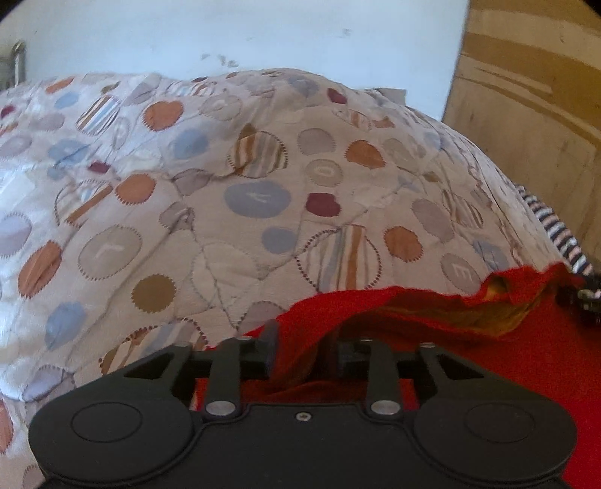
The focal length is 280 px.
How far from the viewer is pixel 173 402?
0.058 m

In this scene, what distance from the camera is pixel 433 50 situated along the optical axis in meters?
0.974

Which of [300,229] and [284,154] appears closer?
[300,229]

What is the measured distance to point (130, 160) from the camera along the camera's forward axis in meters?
0.297

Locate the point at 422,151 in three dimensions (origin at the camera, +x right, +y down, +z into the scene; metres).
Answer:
(0.211, -0.194, 0.445)

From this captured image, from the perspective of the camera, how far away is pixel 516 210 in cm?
39.4

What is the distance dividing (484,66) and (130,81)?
1.348 m

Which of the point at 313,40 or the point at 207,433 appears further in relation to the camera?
the point at 313,40

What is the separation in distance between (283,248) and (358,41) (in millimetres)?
1211

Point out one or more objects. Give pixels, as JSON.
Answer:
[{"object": "small red garment", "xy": [499, 361]}]

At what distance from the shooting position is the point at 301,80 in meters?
0.424

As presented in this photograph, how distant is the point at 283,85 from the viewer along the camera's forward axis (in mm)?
402

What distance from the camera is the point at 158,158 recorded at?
1.005 ft

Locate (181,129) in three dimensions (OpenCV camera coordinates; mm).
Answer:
(-161, -170, 315)

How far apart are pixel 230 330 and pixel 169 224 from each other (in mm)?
129

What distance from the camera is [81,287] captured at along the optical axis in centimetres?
18.2

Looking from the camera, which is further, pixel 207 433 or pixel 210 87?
pixel 210 87

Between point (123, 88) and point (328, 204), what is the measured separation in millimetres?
388
